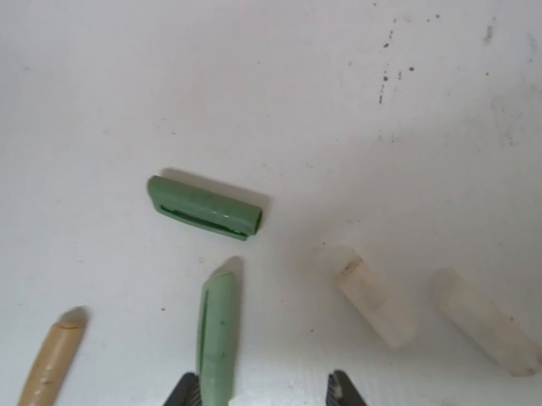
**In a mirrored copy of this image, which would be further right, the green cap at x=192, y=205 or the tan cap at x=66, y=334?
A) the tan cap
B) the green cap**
A

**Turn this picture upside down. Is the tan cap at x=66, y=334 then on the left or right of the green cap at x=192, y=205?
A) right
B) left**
A

